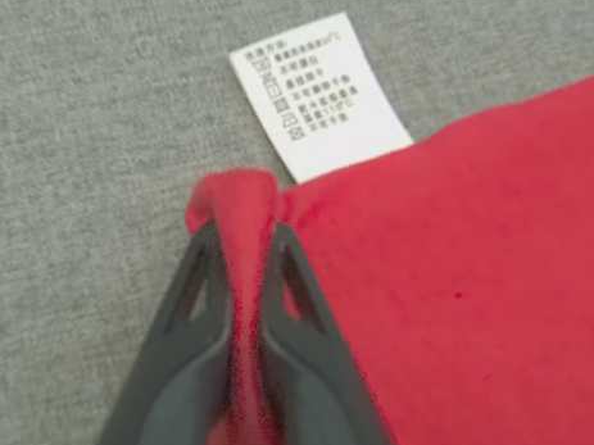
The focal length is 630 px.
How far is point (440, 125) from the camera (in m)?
0.13
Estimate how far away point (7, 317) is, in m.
0.11
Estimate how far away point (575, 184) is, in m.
0.12
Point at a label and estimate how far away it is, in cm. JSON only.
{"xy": [320, 95], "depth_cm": 12.4}
